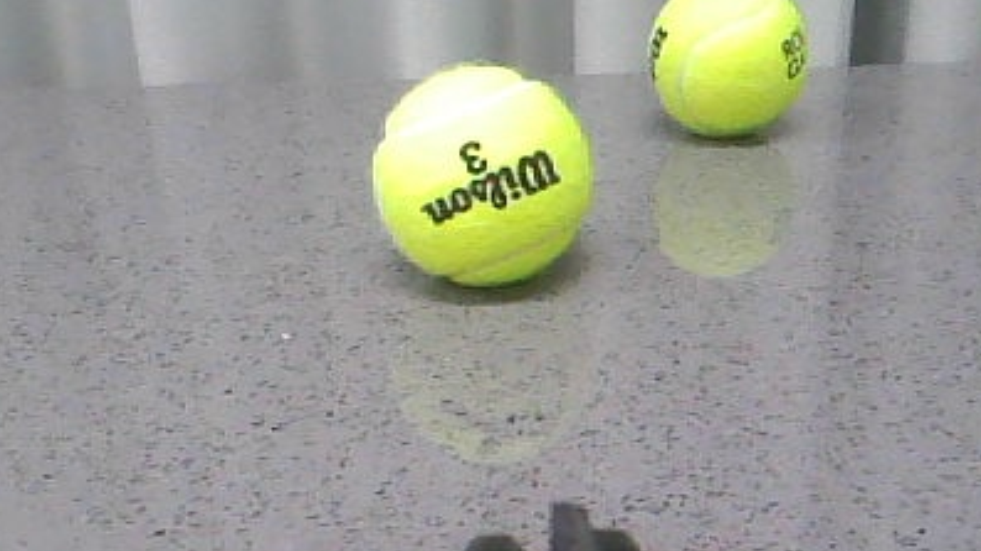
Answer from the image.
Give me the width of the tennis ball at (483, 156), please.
approx. 65 mm

